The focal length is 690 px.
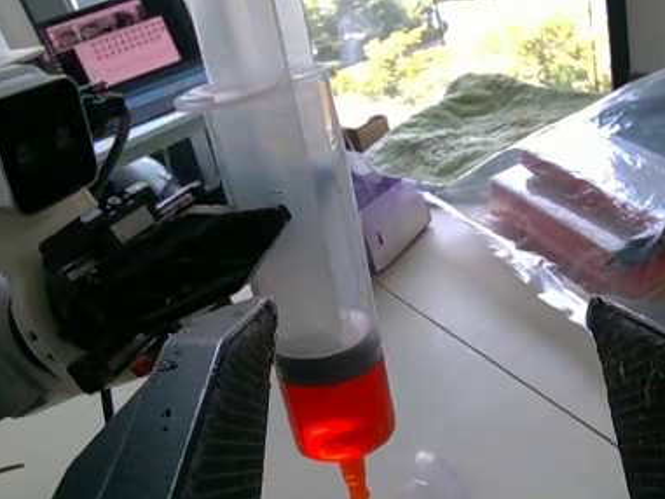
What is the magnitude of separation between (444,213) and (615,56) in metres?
0.583

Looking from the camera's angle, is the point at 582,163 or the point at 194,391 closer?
the point at 194,391

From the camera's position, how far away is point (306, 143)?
0.201 m

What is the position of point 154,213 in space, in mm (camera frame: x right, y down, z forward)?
(-62, -12, 248)

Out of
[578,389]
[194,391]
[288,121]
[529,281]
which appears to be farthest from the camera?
[529,281]

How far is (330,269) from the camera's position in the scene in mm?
215

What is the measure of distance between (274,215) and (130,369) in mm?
88

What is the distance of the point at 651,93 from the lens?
0.591 metres

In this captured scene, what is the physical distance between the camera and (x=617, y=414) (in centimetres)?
9.2

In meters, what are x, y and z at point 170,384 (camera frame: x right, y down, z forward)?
(-0.017, 0.014, 0.072)

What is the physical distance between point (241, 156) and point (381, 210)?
0.399 metres

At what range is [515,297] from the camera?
520 mm

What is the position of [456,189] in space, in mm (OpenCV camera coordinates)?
(113, -54, 624)

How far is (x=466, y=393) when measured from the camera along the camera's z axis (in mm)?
447

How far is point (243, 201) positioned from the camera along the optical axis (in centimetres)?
21.0

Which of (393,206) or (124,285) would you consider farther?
(393,206)

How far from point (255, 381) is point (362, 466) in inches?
6.62

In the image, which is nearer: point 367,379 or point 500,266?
point 367,379

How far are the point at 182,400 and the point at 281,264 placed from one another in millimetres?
141

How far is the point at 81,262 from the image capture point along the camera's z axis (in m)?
0.237

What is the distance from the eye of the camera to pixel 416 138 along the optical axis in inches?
31.62

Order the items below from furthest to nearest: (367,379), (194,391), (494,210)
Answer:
(494,210)
(367,379)
(194,391)

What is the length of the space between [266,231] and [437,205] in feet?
1.421
